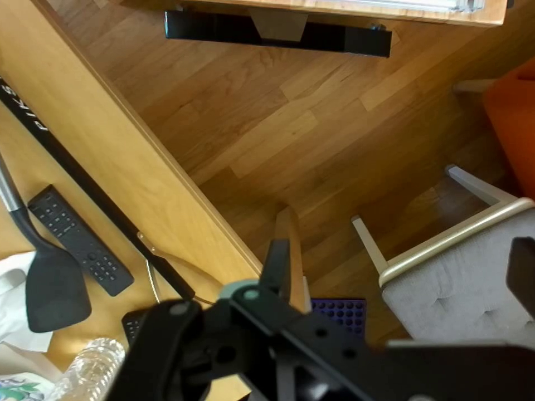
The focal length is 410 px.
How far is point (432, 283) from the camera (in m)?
0.981
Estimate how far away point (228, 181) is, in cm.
137.5
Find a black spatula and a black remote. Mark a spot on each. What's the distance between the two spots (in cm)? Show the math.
Black spatula: at (58, 305), depth ≈ 59.7 cm
Black remote: at (48, 205), depth ≈ 57.7 cm
Difference across the image ≈ 14.7 cm
Depth difference = 59.7 − 57.7 = 2.0 cm
Total distance = √(difference across the image² + depth difference²) = √(14.7² + 2.0²) = 14.8 cm
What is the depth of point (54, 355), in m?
0.660
